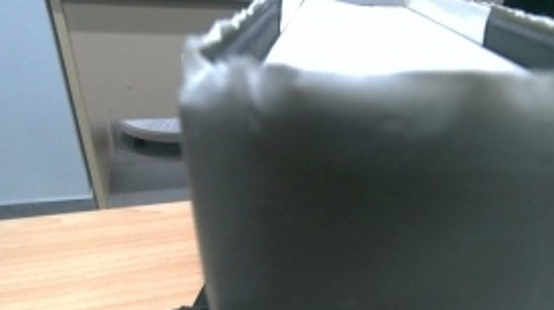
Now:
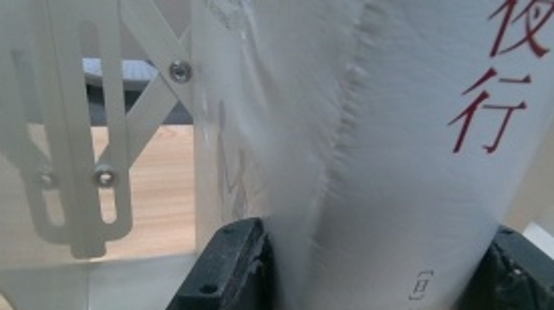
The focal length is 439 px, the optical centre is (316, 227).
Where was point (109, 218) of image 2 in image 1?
hidden
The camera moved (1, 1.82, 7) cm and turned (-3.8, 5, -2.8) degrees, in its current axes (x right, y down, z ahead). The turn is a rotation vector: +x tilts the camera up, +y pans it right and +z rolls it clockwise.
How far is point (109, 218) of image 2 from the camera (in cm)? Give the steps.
In image 1: hidden, so can't triangulate
Estimated depth ≈ 21.8 cm
